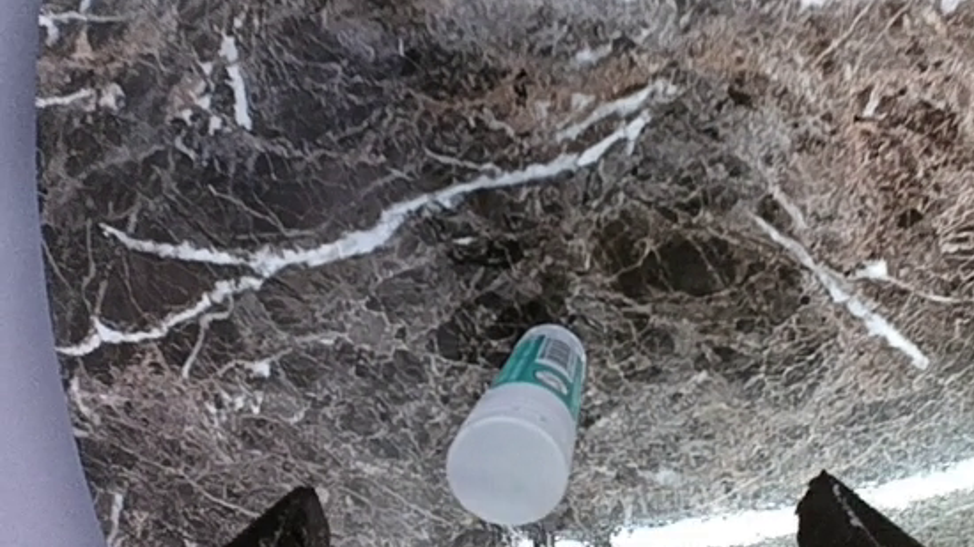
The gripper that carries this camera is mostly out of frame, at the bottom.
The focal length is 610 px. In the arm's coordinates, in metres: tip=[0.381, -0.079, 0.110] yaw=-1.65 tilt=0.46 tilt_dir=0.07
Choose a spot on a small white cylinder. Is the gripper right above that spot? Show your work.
Small white cylinder: pixel (514, 446)
Going straight down, the gripper lands at: (570, 494)
Error right in the picture ≈ -0.010 m
Error up in the picture ≈ 0.009 m
Picture right, in the arm's axes = (cos(yaw), sin(yaw)) = (cos(-1.65), sin(-1.65)) = (-0.079, -0.997)
Picture up, in the arm's axes = (-sin(yaw), cos(yaw)) = (0.997, -0.079)
Move = error right × picture right + error up × picture up = -0.010 × (-0.079, -0.997) + 0.009 × (0.997, -0.079) = (0.010, 0.009) m
Target = tip + move = (0.381, -0.079) + (0.010, 0.009) = (0.391, -0.070) m
Length of the move = √(0.010² + 0.009²) = 0.013 m
Lined up (within 0.02 m)? 0.013 < 0.02, so yes
